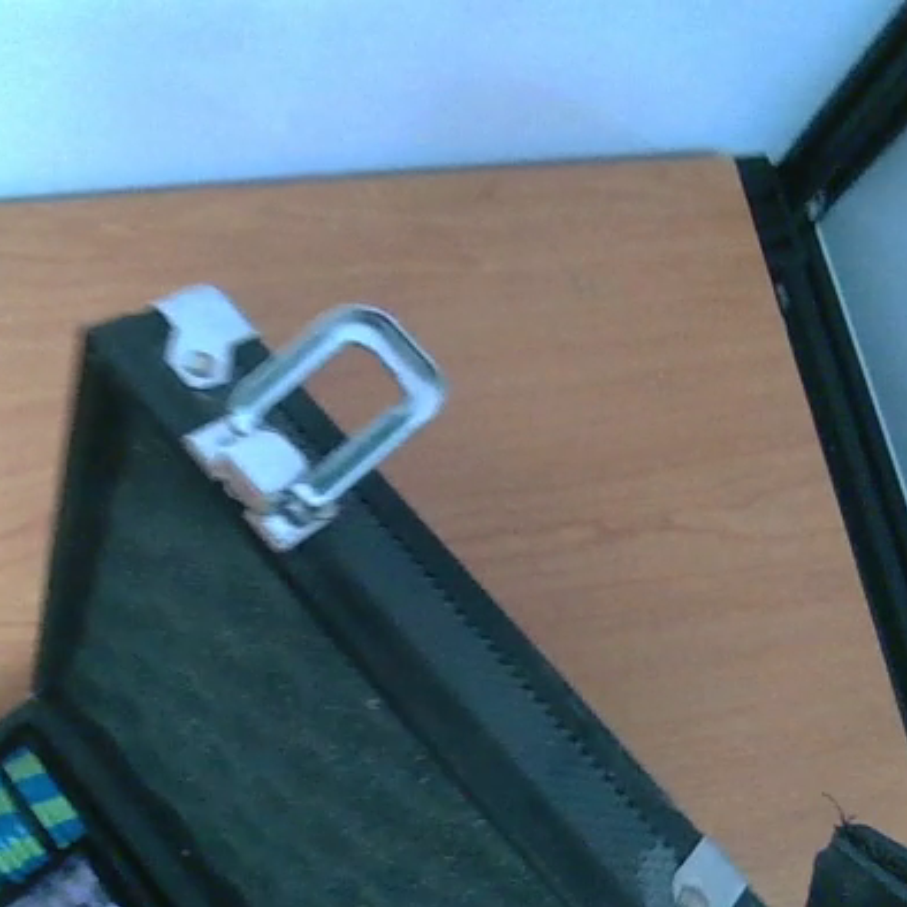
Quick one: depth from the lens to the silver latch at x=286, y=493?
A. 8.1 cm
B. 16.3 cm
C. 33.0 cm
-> B.
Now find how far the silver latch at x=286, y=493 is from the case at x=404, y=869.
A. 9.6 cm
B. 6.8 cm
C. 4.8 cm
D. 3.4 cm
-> A.
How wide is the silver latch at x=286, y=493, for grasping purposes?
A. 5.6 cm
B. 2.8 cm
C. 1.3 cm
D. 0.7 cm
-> B.
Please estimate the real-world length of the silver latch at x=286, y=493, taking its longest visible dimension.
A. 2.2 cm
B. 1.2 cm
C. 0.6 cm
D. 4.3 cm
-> D.
